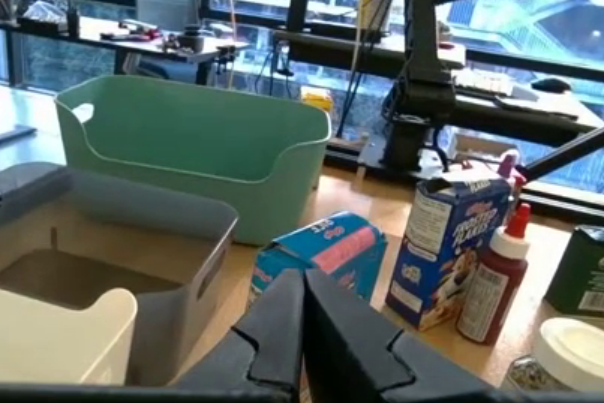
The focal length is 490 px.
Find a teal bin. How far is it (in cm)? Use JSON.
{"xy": [227, 146], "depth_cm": 61.1}
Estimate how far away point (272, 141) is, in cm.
60.2
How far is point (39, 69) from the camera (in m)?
3.569
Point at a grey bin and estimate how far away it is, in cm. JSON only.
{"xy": [60, 232], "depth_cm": 44.1}
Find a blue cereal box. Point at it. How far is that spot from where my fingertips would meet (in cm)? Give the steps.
Where the fingertips would meet: pixel (298, 290), depth ≈ 11.0 cm
Blue cereal box: pixel (460, 207), depth ≈ 36.2 cm
Forward = object depth − fingertip depth = 36.2 − 11.0 = 25.2 cm
Right of the fingertips ≈ 14.5 cm
Down from the fingertips ≈ -1.8 cm
Distance = √(forward² + right² + down²) = √(25.2² + 14.5² + (-1.8)²) = 29.1 cm
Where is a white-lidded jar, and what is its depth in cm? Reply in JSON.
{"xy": [580, 360], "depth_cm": 22.1}
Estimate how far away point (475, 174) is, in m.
0.387
